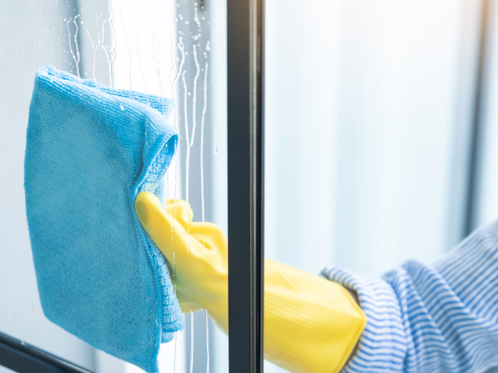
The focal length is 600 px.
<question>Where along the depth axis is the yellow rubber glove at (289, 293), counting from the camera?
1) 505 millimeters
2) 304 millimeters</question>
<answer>1) 505 millimeters</answer>
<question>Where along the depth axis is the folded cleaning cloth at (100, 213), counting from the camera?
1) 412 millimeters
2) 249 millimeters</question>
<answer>1) 412 millimeters</answer>
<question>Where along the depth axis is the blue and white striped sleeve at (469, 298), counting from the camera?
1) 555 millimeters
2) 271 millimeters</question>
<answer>1) 555 millimeters</answer>
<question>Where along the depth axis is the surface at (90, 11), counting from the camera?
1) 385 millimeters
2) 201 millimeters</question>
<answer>1) 385 millimeters</answer>
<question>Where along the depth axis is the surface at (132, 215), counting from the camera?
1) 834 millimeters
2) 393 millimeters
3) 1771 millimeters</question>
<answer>2) 393 millimeters</answer>
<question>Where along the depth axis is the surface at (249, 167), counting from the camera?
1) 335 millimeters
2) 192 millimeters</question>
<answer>1) 335 millimeters</answer>
